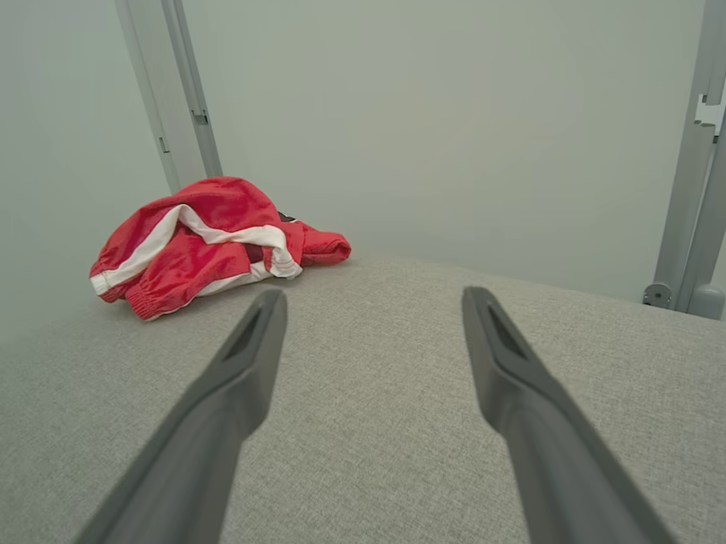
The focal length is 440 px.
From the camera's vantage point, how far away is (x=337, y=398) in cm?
30.6

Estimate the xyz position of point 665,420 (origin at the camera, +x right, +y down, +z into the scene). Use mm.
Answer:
(179, 88, 260)

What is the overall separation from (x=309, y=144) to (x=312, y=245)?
494 mm

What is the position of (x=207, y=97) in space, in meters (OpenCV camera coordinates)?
(-0.369, -0.416, 1.038)

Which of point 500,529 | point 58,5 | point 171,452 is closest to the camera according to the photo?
point 171,452

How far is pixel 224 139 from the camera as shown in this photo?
3.505ft

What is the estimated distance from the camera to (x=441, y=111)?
735 millimetres

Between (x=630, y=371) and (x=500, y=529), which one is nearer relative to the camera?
(x=500, y=529)

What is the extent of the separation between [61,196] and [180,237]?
0.576 metres

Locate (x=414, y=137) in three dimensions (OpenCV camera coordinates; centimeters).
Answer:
(9.3, -23.9, 78.2)

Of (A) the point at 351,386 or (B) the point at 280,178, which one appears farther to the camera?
(B) the point at 280,178

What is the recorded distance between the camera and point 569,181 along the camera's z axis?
0.668 meters

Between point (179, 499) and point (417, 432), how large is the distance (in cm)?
22.9

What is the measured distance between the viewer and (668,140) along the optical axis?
0.578 metres

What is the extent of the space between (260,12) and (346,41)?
0.212m

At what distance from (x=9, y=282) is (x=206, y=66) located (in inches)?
24.09

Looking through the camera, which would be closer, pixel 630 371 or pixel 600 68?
pixel 630 371

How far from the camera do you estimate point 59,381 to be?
0.372 meters

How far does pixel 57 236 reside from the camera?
2.863 feet

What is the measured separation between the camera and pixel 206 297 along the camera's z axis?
1.529 feet

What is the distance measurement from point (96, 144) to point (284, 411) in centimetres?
85.1

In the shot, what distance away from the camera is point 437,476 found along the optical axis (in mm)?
244

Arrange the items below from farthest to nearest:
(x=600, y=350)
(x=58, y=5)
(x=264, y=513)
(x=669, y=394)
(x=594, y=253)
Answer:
(x=58, y=5)
(x=594, y=253)
(x=600, y=350)
(x=669, y=394)
(x=264, y=513)
